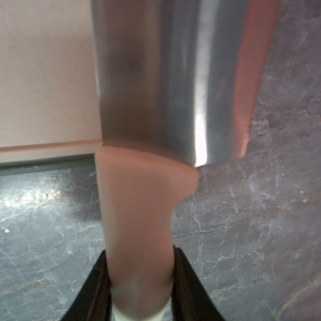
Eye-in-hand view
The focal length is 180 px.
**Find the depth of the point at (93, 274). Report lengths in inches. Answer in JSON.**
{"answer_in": 3}

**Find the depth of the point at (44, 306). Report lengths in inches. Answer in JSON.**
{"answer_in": 5}

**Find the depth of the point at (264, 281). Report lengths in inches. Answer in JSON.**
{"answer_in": 7}

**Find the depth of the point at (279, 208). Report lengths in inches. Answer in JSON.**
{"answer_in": 6}

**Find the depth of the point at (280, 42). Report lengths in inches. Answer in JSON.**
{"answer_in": 4}

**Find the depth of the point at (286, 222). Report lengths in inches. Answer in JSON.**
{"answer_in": 6}

